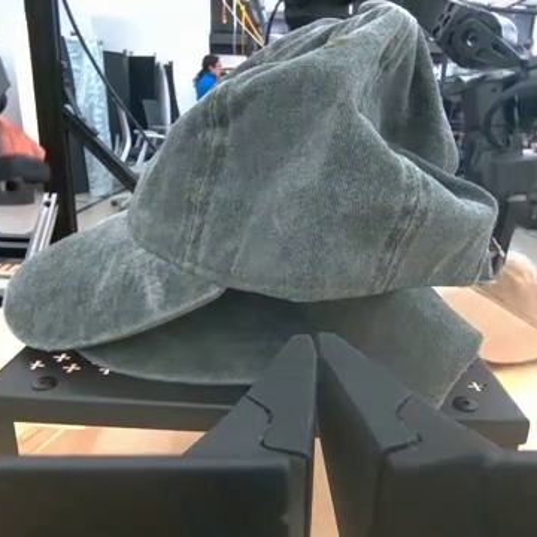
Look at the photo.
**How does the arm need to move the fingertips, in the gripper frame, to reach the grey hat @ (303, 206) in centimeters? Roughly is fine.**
0 centimetres to the left / 2 centimetres up / 5 centimetres forward

